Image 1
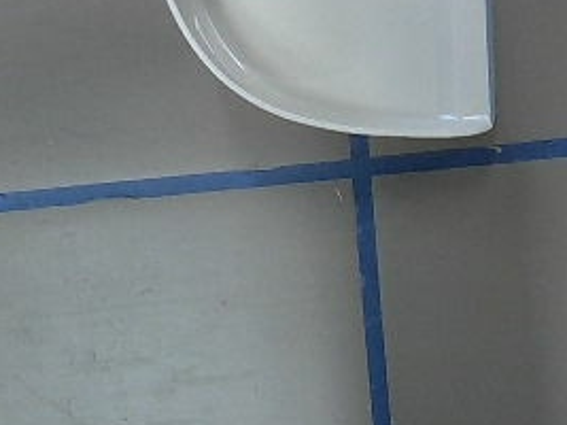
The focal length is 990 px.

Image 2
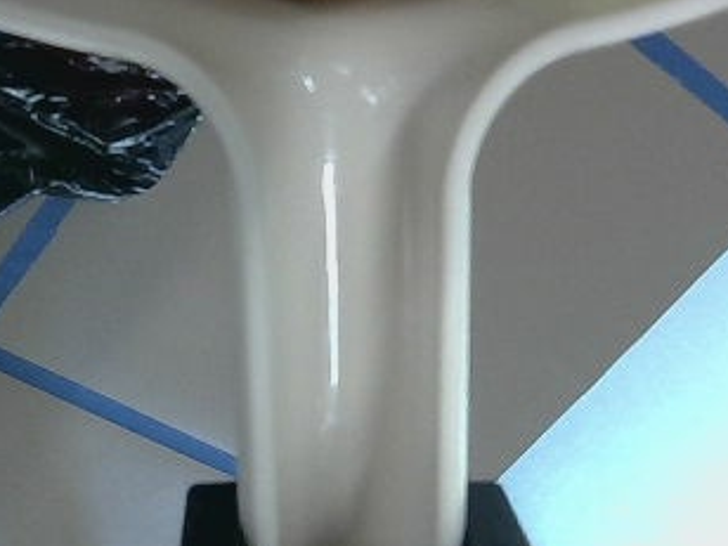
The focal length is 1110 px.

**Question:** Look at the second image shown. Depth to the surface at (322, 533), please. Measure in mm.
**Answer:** From where the picture was taken, the surface at (322, 533) is about 148 millimeters away.

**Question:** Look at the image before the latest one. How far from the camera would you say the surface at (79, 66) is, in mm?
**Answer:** The z-distance from the camera to the surface at (79, 66) is 515 millimeters.

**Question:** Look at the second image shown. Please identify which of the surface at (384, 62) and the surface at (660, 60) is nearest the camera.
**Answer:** Out of the surface at (384, 62) and the surface at (660, 60), closest to the camera is the surface at (384, 62).

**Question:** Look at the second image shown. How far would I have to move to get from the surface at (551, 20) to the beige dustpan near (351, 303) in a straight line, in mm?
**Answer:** The distance separating the surface at (551, 20) and the beige dustpan near (351, 303) is roughly 47 millimeters.

